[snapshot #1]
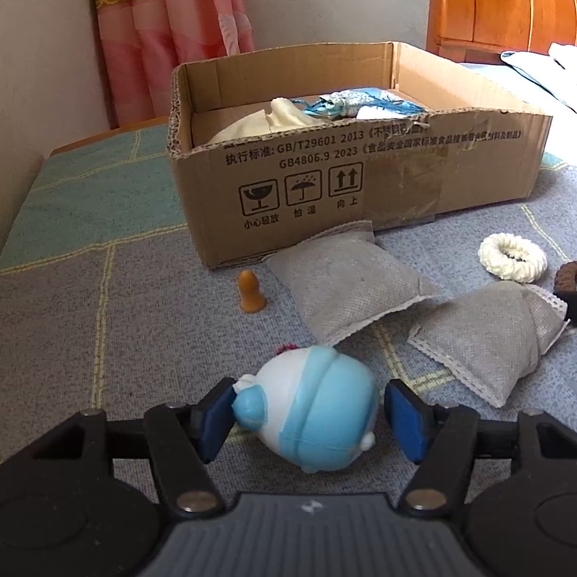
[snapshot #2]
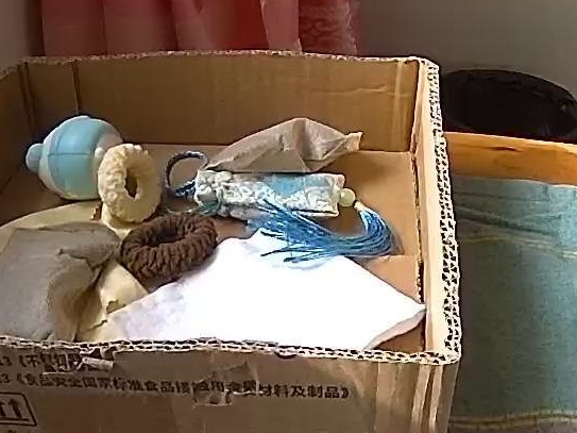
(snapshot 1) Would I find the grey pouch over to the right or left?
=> right
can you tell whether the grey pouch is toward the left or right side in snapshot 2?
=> left
